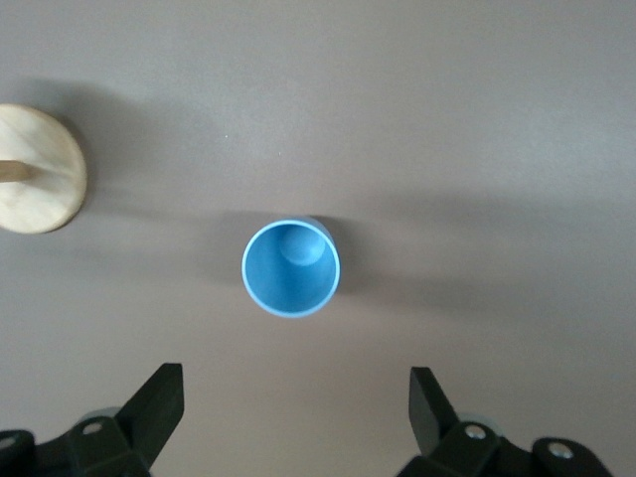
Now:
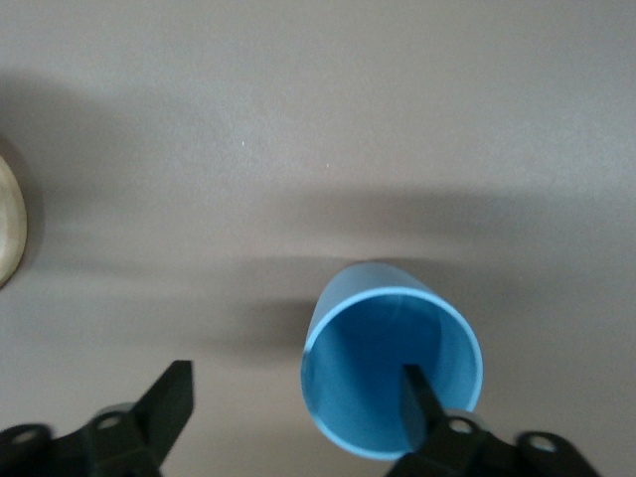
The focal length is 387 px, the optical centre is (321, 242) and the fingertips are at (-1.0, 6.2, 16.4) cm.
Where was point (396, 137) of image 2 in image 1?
[326, 136]
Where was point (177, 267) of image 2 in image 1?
[181, 214]
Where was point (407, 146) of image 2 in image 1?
[333, 142]
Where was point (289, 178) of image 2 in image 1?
[255, 160]
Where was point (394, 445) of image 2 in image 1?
[295, 309]
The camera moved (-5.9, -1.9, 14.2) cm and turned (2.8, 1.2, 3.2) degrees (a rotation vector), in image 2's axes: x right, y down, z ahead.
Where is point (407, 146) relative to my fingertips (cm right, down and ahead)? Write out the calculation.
Match in image 1: (333, 142)
Lens distortion: small
With the camera's turn undone = (333, 142) rotated by (-2.8, -1.2, -3.2) degrees = (320, 162)
Parallax in x = 320 - 407 = -87 px
Pixels from centre = 320 - 321 = -1 px
Depth = (focal length * move right - pixels from centre * move ahead) / parallax = (387 * (-5.9) - (-1) * 14.2) / (-87) = (-2283.3 - (-14.2)) / (-87) = -2269.1 / (-87) = 26.1 cm
Right of the camera = (x - centre x) * depth / focal length = (407 - 321) * 26.1 / 387 = 5.8 cm
Down from the camera = (y - centre y) * depth / focal length = (146 - 242) * 26.1 / 387 = -6.5 cm
Offset = (right, down, depth) - fingertips = (5.8, -6.5, 26.1) - (-1.0, 6.2, 16.4) = (6.8, -12.7, 9.7) cm
Is that point where the fingertips would close? no
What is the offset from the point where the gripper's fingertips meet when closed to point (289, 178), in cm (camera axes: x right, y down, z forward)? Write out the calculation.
Match in image 1: (255, 160)
Lens distortion: small
With the camera's turn undone = (255, 160) rotated by (-2.8, -1.2, -3.2) degrees = (243, 183)
Parallax in x = 243 - 289 = -46 px
Pixels from centre = 243 - 321 = -78 px
Depth = (focal length * move right - pixels from centre * move ahead) / parallax = (387 * (-5.9) - (-78) * 14.2) / (-46) = (-2283.3 - (-1107.6)) / (-46) = -1175.7 / (-46) = 25.6 cm
Right of the camera = (x - centre x) * depth / focal length = (289 - 321) * 25.6 / 387 = -2.1 cm
Down from the camera = (y - centre y) * depth / focal length = (178 - 242) * 25.6 / 387 = -4.2 cm
Offset = (right, down, depth) - fingertips = (-2.1, -4.2, 25.6) - (-1.0, 6.2, 16.4) = (-1.1, -10.4, 9.2) cm
Is that point where the fingertips would close? no
